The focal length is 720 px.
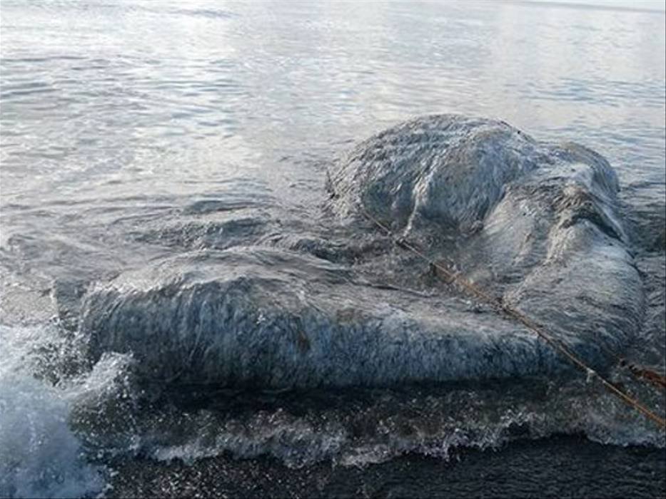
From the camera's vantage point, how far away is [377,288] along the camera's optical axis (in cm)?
739

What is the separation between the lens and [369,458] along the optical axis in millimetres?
5129

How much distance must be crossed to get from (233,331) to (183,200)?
15.2 feet

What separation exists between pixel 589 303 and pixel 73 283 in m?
5.17

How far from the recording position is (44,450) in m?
4.89

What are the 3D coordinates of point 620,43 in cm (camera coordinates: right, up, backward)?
(1916, 1372, -4785)

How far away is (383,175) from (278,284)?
15.5 ft

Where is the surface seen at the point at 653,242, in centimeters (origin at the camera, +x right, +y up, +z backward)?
(435, 9, -976)

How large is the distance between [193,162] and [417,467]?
8.23 meters

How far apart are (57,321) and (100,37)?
22.4 m

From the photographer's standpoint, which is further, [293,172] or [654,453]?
[293,172]

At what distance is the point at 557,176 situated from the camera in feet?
32.9

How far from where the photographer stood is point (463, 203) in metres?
9.90

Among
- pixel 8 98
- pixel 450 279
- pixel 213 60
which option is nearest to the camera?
pixel 450 279

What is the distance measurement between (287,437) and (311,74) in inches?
759

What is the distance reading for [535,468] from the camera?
17.0 ft

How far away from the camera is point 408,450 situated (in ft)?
17.3

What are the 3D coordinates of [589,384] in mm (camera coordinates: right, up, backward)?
(2187, -1151, -6114)

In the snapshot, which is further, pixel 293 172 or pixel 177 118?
pixel 177 118

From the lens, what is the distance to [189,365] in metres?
5.91

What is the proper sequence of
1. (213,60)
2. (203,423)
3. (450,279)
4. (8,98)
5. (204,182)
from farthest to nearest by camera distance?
(213,60)
(8,98)
(204,182)
(450,279)
(203,423)

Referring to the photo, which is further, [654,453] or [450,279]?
[450,279]

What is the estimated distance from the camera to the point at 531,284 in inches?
293
